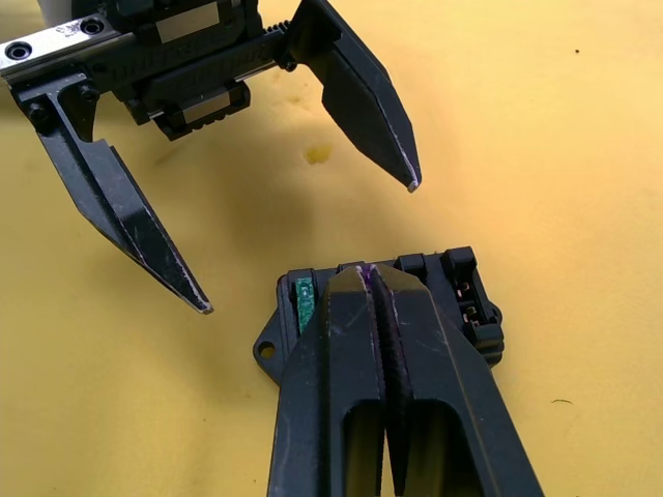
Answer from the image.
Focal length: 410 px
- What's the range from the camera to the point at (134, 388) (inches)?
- about 4.9 in
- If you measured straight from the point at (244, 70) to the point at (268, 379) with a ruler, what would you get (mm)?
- about 109 mm
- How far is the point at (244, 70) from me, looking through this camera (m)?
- about 0.149 m
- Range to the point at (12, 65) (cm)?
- about 10.4 cm
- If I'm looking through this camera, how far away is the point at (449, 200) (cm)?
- about 15.9 cm
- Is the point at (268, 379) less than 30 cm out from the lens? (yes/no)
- yes
